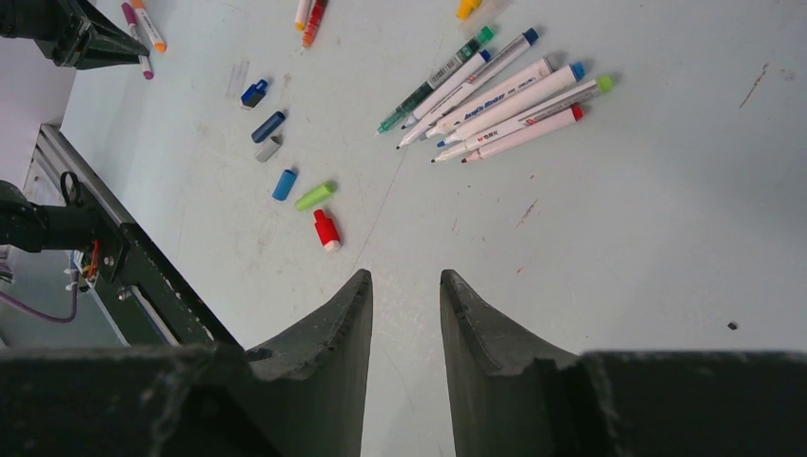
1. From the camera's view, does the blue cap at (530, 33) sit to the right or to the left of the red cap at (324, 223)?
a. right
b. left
a. right
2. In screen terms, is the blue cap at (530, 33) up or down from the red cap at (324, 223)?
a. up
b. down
a. up
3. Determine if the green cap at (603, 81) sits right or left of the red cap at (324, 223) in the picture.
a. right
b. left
a. right
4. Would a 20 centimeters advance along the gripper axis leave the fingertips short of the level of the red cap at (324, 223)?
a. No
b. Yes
a. No
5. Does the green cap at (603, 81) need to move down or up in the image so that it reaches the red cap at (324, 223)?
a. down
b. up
a. down
